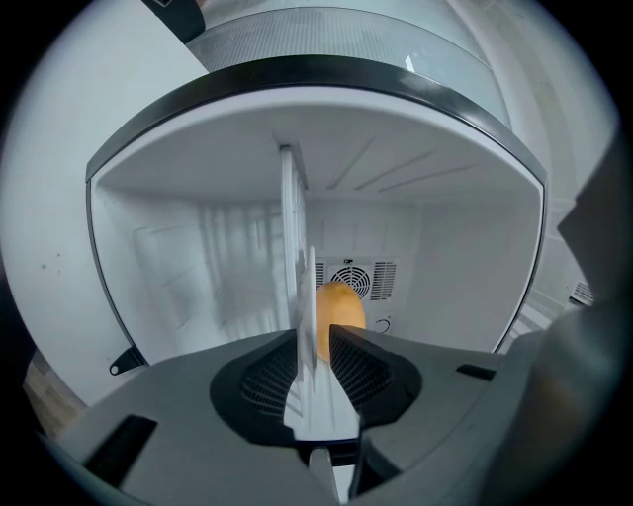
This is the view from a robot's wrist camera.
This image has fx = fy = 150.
Checking: how far is pixel (403, 171) from my camera right now? A rough figure will do. Spell it out.
Answer:
one hundred one millimetres
which one closer to camera, pixel (414, 192) or pixel (399, 304)?
Answer:
pixel (414, 192)
For pixel (265, 293) and pixel (406, 127), how much farther from the camera is the first? A rough figure will do. Spell it out.
Answer:
two hundred thirty-one millimetres
Pixel (235, 239) and pixel (427, 185): which is further from the camera?
Answer:
pixel (235, 239)
